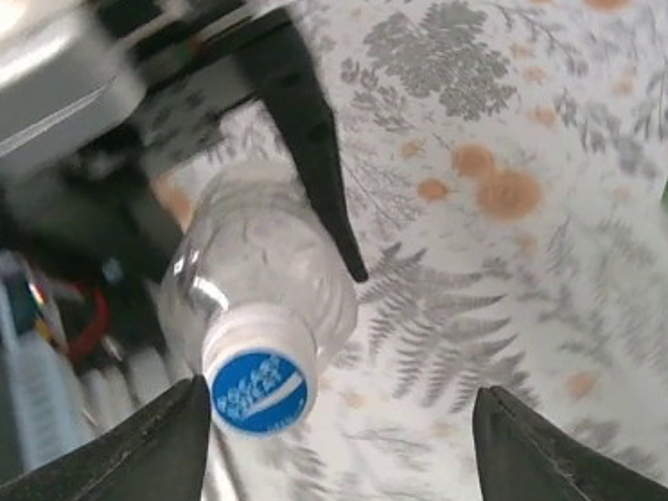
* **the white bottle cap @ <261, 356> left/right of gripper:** left
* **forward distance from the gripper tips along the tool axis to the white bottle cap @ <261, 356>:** 2.2 centimetres
